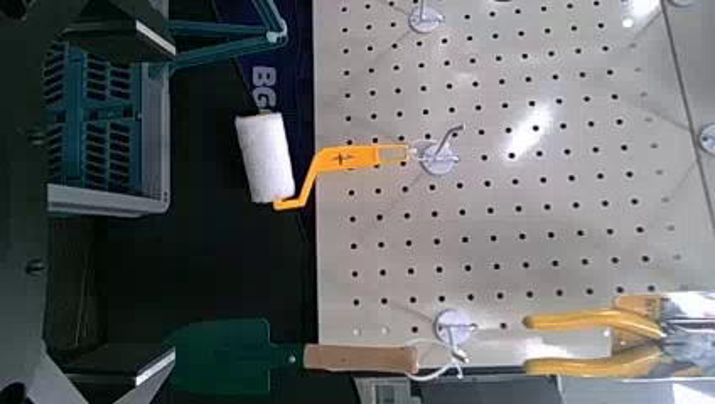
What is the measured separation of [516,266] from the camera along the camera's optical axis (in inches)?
14.41

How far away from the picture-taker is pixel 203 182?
15.81 inches

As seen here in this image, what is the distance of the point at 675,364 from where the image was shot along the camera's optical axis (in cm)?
27.2

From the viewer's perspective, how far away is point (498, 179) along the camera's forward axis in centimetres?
38.4

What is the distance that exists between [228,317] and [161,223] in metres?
0.129

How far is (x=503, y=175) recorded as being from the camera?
38.4 centimetres

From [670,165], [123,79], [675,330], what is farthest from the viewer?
[670,165]

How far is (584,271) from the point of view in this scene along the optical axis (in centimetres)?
35.9

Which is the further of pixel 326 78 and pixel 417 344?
pixel 326 78

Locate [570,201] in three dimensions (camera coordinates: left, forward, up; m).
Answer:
(-0.218, 0.373, 0.003)

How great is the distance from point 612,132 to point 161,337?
1.733ft

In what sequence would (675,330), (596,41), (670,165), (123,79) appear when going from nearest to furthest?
(675,330)
(123,79)
(670,165)
(596,41)

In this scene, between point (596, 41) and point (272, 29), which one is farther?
point (596, 41)

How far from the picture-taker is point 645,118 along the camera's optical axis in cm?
38.2

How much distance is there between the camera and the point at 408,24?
43.0 centimetres

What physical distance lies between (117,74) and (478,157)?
0.356 m

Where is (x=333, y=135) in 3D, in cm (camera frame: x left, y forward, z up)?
(2.9, 41.2, 7.8)

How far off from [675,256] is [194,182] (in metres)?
0.499

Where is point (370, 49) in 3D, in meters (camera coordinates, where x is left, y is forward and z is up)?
(-0.013, 0.429, 0.183)

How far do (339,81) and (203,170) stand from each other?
18.5cm

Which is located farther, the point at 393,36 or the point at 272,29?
the point at 393,36

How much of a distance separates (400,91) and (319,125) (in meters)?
0.100

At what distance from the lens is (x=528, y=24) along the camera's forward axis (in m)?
0.414
